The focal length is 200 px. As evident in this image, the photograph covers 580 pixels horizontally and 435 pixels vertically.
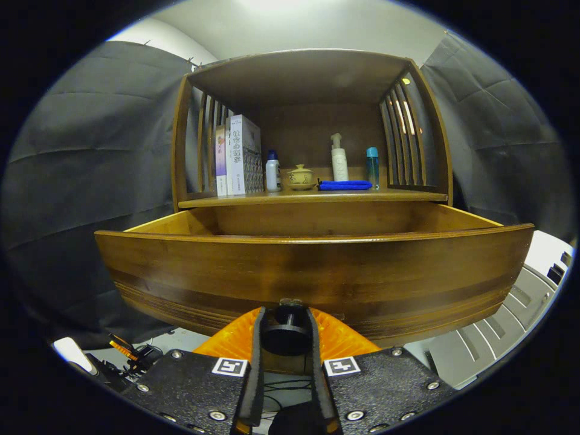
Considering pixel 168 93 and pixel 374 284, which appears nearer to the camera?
pixel 374 284

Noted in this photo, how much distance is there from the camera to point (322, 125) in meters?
0.62

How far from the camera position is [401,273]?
129mm

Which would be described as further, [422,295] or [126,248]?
[126,248]

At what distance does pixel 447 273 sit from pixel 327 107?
0.70 metres

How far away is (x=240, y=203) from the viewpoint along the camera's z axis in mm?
343

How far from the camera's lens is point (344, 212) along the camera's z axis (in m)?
0.42

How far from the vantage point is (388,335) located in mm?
140

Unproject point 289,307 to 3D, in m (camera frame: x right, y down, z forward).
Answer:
(0.000, 0.078, 0.135)

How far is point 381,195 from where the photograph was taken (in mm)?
312

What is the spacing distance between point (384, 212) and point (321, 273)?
0.34 metres

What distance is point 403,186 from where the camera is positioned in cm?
48.5

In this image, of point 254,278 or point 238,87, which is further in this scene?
point 238,87

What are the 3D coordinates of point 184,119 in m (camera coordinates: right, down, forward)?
(-0.235, -0.259, 0.349)

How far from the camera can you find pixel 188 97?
341 mm

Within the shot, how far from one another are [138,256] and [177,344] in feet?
3.23

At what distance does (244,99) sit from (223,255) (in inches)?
25.19

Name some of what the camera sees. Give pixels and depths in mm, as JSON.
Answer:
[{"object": "wooden cabinet", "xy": [310, 78], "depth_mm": 420}, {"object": "dark round knob", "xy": [285, 331], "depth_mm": 106}, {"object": "countertop", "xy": [315, 197], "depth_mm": 324}]
